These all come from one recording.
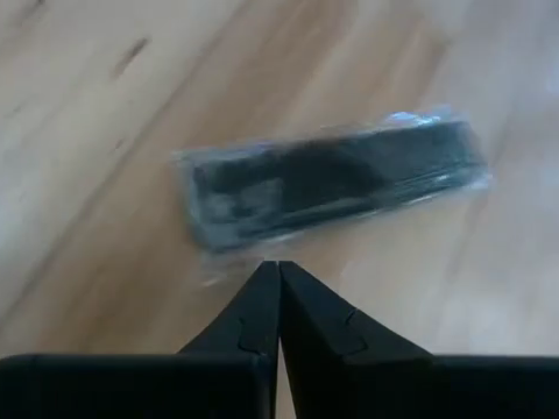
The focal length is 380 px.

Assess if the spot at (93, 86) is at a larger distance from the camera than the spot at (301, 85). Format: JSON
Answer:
{"result": false}
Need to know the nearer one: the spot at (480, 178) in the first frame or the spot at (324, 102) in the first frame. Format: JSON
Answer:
{"result": "spot at (324, 102) in the first frame"}
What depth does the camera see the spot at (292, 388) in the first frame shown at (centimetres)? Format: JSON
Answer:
{"result_cm": 8.6}
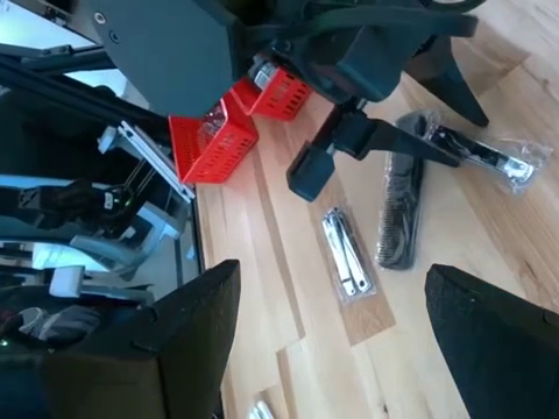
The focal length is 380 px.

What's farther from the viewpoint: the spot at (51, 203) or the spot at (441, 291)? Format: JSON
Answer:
{"result": "spot at (51, 203)"}
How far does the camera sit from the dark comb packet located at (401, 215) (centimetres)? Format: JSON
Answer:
{"result_cm": 28.9}
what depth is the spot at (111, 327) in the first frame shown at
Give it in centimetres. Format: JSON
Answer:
{"result_cm": 9.6}
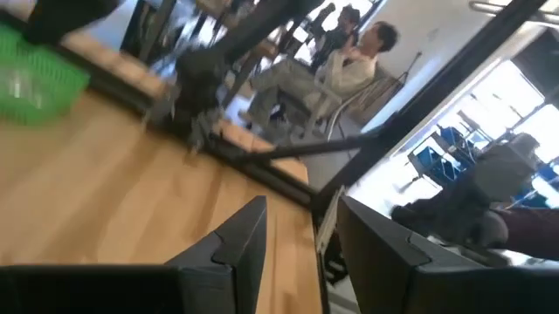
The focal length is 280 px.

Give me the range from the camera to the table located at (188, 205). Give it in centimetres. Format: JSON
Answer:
{"result_cm": 47.2}
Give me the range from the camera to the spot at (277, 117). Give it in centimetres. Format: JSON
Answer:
{"result_cm": 247.0}
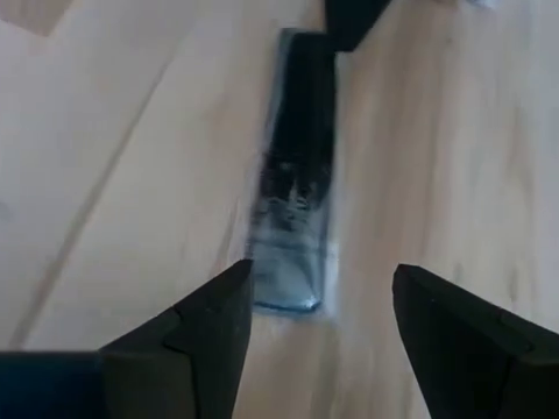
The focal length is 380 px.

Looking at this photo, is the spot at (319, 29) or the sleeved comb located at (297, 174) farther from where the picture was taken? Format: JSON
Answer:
{"result": "spot at (319, 29)"}
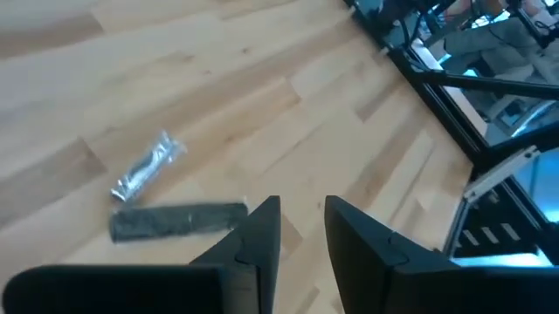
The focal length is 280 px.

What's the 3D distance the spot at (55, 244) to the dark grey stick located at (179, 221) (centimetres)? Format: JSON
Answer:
{"result_cm": 9.3}
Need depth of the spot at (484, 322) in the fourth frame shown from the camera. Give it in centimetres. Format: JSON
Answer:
{"result_cm": 6.7}
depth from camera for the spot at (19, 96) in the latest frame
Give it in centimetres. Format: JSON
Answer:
{"result_cm": 24.0}
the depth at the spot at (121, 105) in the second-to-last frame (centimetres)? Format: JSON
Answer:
{"result_cm": 14.4}
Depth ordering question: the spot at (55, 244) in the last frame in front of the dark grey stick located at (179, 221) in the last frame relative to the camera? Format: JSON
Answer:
{"result": true}
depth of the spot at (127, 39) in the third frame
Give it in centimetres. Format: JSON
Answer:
{"result_cm": 223.1}
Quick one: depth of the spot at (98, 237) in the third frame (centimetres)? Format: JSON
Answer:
{"result_cm": 34.9}
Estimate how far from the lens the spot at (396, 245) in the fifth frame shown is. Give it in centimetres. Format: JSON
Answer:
{"result_cm": 6.7}
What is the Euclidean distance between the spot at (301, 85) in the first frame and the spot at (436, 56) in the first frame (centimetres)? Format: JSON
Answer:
{"result_cm": 7.6}
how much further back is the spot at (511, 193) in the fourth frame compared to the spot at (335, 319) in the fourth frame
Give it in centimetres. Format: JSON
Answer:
{"result_cm": 4.1}
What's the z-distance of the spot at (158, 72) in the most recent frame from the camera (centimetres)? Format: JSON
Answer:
{"result_cm": 31.6}
